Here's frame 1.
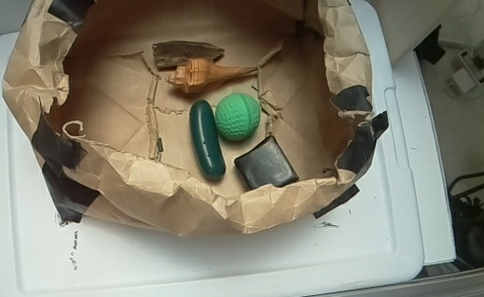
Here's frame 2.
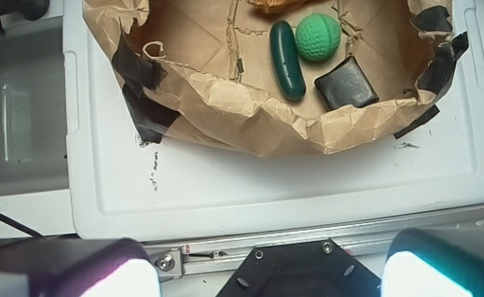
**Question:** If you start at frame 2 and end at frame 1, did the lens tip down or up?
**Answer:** Up

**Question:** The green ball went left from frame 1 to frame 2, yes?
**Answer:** No

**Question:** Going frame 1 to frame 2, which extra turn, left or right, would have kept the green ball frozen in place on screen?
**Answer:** Right

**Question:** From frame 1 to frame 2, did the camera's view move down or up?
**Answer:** Down

